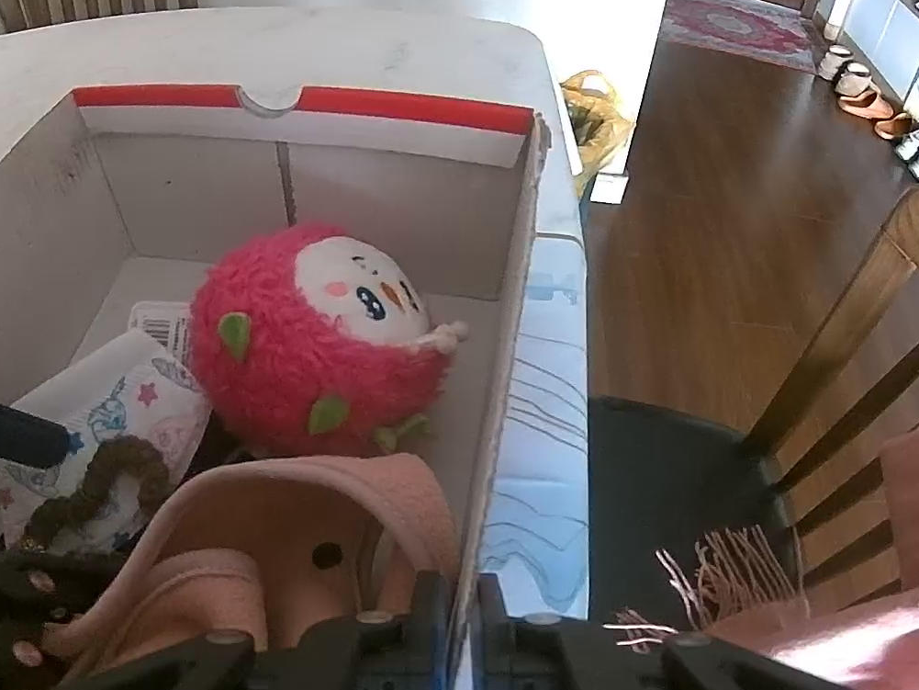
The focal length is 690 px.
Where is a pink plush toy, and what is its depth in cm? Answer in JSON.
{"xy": [313, 345], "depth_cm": 20.9}
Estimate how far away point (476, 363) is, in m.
0.293
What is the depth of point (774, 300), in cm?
141.1
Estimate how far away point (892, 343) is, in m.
1.334
